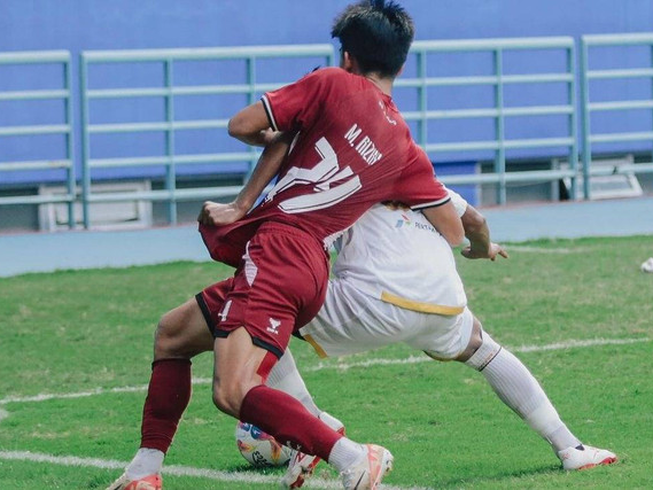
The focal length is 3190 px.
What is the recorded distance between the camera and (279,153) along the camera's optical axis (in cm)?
1102

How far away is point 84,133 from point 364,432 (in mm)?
17736

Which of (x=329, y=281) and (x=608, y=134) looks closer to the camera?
(x=329, y=281)

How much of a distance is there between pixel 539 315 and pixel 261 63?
15334 millimetres

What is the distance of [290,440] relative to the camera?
10.4 metres

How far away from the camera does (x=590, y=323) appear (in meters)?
19.2

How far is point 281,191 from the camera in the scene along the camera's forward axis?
36.1ft

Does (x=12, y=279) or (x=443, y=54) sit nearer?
(x=12, y=279)

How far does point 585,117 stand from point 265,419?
25.2m

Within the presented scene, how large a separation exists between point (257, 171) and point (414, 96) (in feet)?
82.3

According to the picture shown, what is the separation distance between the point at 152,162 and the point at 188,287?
797 centimetres

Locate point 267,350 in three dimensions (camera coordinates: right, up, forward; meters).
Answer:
(-0.19, -0.35, 10.55)

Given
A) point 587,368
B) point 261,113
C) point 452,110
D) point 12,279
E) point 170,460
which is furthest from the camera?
point 452,110

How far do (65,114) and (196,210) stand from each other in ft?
10.2

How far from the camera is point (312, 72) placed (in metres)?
10.9

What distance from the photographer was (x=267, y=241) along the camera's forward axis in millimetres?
10797

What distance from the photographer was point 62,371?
698 inches

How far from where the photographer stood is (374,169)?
1096 centimetres

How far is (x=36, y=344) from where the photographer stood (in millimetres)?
19313

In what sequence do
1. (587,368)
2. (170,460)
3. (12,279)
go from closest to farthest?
(170,460)
(587,368)
(12,279)

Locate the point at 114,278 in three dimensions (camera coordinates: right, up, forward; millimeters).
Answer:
(-1634, -256, 24516)

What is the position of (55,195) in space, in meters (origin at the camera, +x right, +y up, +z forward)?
(-2.70, 0.49, 31.70)

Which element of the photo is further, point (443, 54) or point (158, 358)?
point (443, 54)
